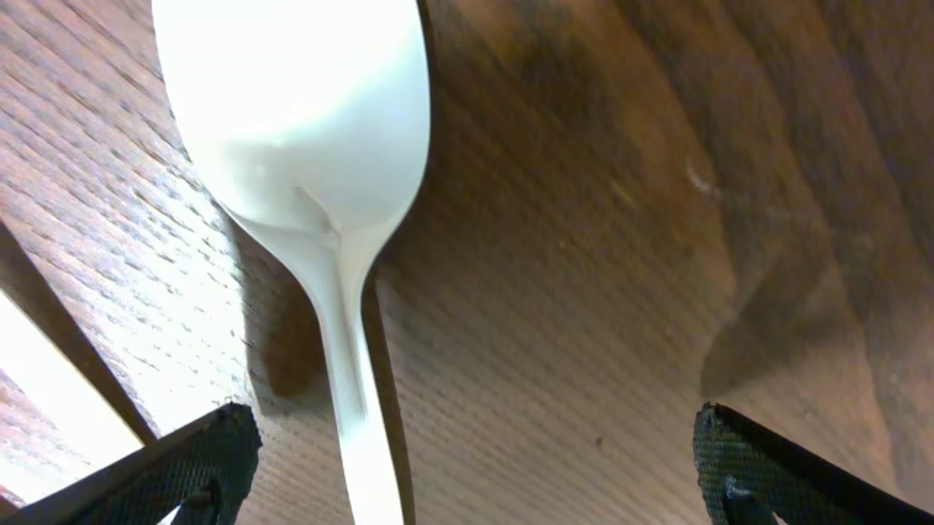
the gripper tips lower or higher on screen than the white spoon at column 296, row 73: lower
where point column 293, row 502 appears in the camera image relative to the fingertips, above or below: below
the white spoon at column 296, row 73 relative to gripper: left: 2 centimetres, then up: 7 centimetres, then forward: 0 centimetres
